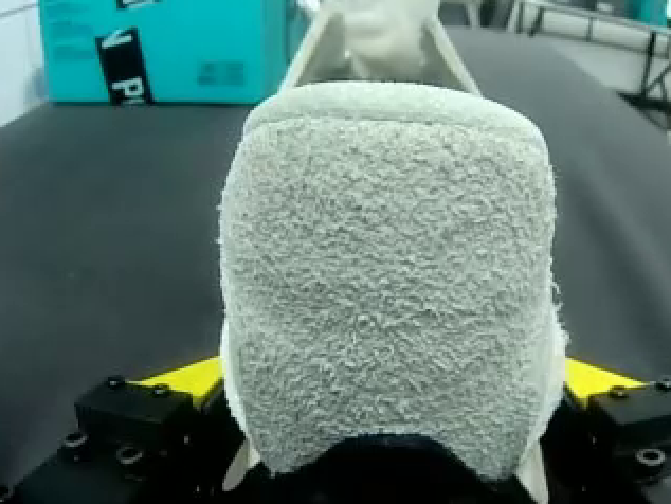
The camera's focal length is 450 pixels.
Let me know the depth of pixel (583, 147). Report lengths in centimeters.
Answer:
Pixel (583, 147) sits about 32.6 cm away.
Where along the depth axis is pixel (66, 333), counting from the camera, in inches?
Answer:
About 6.6 in.
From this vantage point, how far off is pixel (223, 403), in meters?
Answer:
I'd estimate 0.086 m.
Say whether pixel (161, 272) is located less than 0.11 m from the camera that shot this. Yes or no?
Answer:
no
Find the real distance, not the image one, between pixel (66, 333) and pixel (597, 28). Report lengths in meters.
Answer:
3.468 m or so.
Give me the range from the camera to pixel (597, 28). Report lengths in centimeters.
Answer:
Around 251.0 cm.
